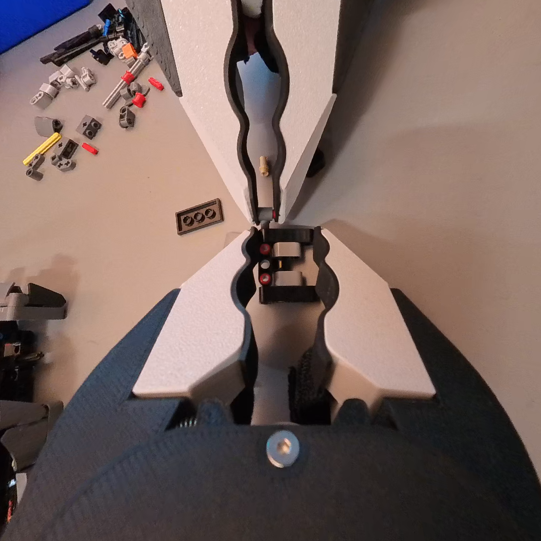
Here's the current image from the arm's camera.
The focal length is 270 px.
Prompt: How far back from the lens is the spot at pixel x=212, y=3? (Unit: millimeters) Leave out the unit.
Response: 92

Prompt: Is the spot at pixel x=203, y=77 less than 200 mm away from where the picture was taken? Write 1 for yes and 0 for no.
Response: 1

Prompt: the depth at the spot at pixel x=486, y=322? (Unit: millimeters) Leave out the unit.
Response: 119

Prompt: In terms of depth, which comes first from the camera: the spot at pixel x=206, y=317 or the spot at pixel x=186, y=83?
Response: spot at pixel x=206, y=317

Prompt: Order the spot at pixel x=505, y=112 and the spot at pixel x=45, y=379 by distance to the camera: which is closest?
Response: spot at pixel x=505, y=112

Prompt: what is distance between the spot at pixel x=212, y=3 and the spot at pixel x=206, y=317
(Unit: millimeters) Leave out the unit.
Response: 108

